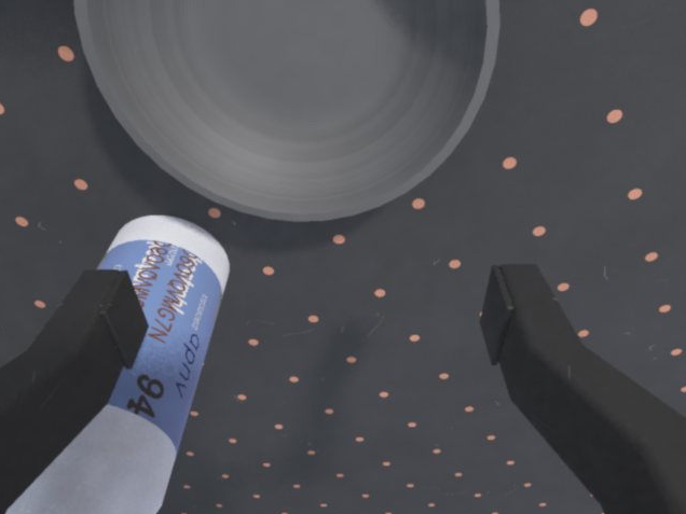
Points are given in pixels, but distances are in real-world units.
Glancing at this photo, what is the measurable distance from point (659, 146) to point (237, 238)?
154mm

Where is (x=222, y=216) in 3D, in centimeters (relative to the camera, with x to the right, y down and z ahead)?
(-4.6, -1.6, 19.3)

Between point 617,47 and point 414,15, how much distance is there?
0.062 m

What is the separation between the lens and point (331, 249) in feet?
0.664

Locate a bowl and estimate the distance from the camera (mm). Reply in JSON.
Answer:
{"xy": [293, 93], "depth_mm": 155}

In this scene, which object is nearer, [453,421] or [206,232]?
[206,232]

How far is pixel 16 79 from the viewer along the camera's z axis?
159mm

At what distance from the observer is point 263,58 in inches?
5.85

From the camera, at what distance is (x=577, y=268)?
205mm

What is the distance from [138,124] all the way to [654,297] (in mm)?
212

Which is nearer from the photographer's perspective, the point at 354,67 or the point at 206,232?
the point at 354,67

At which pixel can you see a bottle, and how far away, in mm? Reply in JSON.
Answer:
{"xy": [147, 393], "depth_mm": 142}

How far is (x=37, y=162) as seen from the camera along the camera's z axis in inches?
7.05

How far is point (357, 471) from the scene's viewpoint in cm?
32.8

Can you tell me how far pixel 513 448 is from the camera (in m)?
0.303

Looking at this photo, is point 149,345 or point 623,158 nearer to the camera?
point 149,345

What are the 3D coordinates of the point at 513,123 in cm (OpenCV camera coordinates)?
(5.6, -4.4, 16.4)

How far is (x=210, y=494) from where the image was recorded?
356 mm

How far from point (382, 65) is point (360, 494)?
29.9 cm
